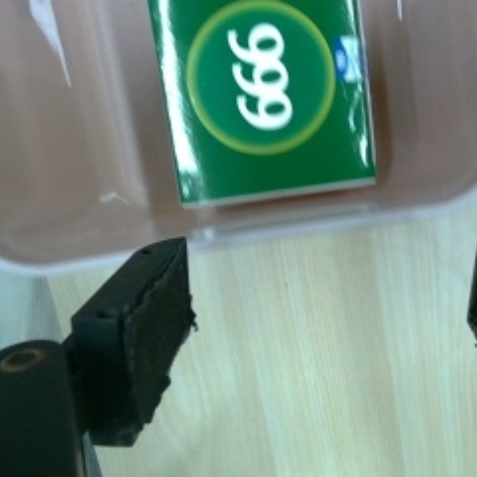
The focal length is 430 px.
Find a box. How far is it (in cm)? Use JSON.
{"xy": [261, 58], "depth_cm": 15.4}
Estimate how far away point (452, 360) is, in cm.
26.2
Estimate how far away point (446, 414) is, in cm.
26.8
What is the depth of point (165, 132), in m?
0.235
